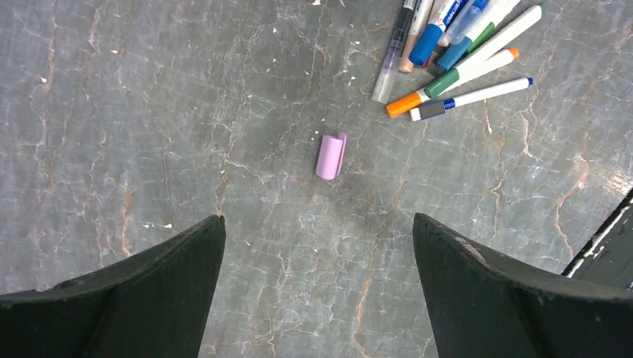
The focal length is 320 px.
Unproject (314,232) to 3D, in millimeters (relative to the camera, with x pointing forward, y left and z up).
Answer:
(332, 7, -54)

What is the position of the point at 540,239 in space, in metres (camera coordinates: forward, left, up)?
(0.323, -0.221, -0.060)

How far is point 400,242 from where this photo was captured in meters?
0.330

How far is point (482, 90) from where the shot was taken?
0.957 ft

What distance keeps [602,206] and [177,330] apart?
1.265 feet

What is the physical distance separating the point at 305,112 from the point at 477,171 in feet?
0.577

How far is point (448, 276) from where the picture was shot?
0.105 m

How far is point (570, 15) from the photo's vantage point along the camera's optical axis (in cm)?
28.1

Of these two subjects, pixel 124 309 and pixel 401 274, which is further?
pixel 401 274

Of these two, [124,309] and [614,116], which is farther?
[614,116]

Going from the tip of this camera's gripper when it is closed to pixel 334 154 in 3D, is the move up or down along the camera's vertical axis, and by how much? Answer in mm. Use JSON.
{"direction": "up", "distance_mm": 42}

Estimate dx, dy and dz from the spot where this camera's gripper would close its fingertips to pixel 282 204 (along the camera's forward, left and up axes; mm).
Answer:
(179, 38, -7)

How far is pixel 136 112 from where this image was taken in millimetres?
316

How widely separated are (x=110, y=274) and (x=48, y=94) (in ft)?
1.106

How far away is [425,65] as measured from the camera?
0.291m

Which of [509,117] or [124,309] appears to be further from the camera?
[509,117]

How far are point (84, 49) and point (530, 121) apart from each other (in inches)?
16.87

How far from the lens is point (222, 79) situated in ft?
1.003

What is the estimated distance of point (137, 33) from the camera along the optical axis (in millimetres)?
301

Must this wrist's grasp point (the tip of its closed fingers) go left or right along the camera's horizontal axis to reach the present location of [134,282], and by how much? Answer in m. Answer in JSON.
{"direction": "left", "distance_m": 0.043}

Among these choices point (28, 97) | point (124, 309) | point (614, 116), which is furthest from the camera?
point (28, 97)

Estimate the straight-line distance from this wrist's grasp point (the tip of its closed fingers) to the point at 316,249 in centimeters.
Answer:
19.5

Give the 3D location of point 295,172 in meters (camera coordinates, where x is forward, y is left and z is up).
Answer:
(0.321, 0.025, 0.007)

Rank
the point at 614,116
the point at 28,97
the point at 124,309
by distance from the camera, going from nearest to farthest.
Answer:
the point at 124,309 → the point at 614,116 → the point at 28,97

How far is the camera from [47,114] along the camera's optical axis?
1.050ft

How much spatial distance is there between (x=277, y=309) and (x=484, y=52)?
324mm

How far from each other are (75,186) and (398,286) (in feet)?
1.166
